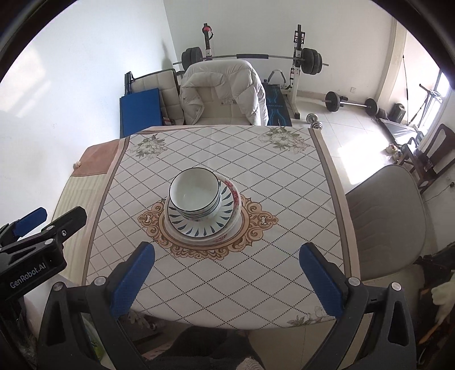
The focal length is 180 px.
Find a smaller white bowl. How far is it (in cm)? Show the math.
Location: (195, 189)
Endpoints: (193, 167), (195, 218)
Size in the image = √((195 − 193)² + (218 − 167)²) = 51 px
Real size ≈ 12.1 cm
Depth = focal length × real size ÷ size in the image = 180 × 12.1 ÷ 51 = 42.7 cm
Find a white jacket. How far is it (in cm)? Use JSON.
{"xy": [236, 81], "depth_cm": 94.5}
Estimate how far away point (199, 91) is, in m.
1.028
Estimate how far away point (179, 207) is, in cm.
36.8
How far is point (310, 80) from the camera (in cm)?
184.1
